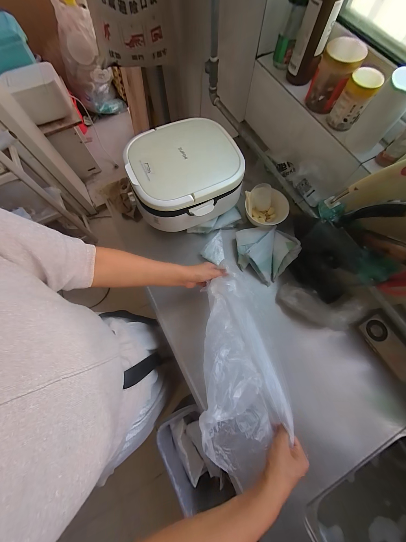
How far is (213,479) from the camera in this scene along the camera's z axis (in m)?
0.583

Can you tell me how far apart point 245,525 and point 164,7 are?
1337 millimetres

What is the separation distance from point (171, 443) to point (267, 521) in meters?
0.418

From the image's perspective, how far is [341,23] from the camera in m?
0.439

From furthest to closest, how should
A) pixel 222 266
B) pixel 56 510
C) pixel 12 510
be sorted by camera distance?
pixel 222 266
pixel 56 510
pixel 12 510

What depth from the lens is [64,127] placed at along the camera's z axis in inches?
49.92

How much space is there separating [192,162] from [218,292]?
35.9 cm

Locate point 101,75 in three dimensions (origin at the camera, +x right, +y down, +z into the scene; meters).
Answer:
(-0.862, -1.657, 1.649)

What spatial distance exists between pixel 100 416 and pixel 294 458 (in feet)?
1.126

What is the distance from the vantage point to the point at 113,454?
1.124 ft

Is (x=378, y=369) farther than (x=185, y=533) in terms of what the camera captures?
Yes

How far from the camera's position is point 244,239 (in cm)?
61.5

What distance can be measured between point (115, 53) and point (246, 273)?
1.000 meters

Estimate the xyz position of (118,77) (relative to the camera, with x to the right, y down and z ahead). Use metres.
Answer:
(-0.764, -1.750, 1.757)

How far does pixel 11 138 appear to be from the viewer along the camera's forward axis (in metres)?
0.923

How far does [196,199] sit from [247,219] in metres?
0.212

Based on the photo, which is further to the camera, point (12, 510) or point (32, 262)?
point (32, 262)

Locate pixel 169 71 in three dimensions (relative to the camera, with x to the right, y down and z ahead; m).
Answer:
(-0.155, -0.917, 0.895)

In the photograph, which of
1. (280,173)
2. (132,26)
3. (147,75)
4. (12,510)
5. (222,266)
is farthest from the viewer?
(147,75)

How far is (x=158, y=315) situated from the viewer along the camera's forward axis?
58.0 cm

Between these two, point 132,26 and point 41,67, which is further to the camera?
point 41,67

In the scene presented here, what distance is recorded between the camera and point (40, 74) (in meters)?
1.136

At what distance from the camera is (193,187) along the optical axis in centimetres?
50.2
